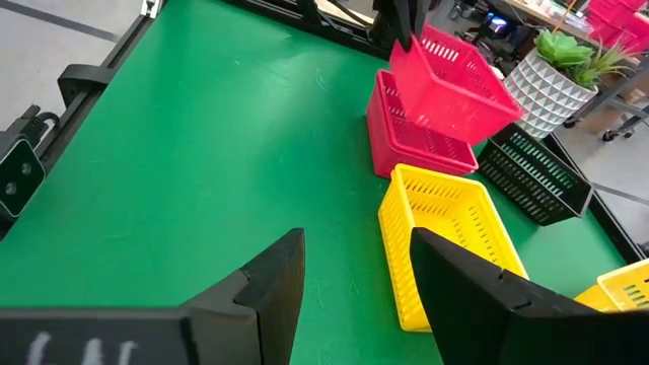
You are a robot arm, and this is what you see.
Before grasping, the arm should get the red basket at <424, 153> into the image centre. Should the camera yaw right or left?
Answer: right
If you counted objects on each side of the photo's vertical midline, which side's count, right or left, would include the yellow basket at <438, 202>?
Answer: right
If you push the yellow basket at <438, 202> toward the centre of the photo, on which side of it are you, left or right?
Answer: right
